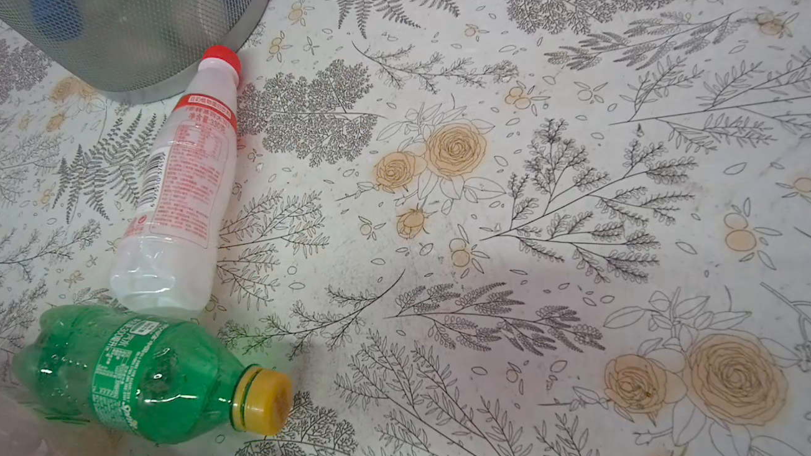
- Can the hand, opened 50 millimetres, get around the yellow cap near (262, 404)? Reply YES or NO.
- YES
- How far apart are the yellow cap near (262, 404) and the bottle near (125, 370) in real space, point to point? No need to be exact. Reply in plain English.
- Between the yellow cap near (262, 404) and the bottle near (125, 370), the distance is 73 millimetres.
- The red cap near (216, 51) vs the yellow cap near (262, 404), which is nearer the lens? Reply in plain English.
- Measured from the camera, the closer of the red cap near (216, 51) and the yellow cap near (262, 404) is the yellow cap.
